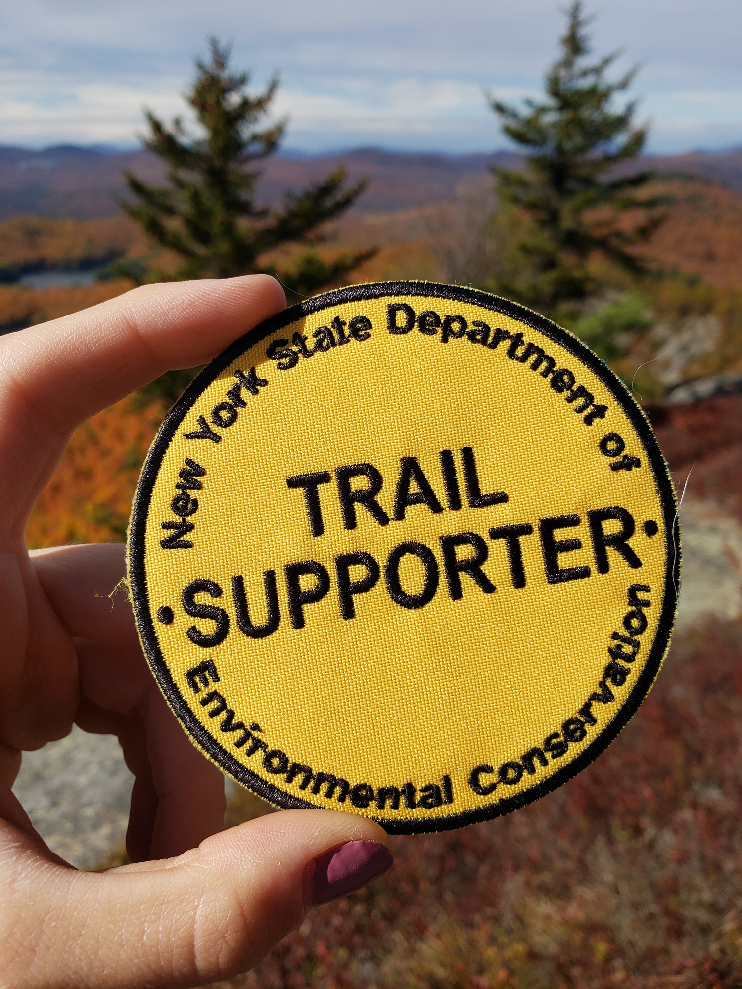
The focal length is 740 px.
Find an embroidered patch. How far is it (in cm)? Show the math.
Location: (405, 555)
Edges: (136, 614), (671, 499)
Span in pixels = √((671 - 136)² + (614 - 499)²) = 547 px
Actual span ≈ 7.5 cm
Depth = focal length · actual span / span in pixels = 740 · 7.5 / 547 = 10.1 cm
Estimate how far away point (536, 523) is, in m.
0.10
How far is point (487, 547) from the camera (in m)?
0.10
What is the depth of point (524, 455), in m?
0.10
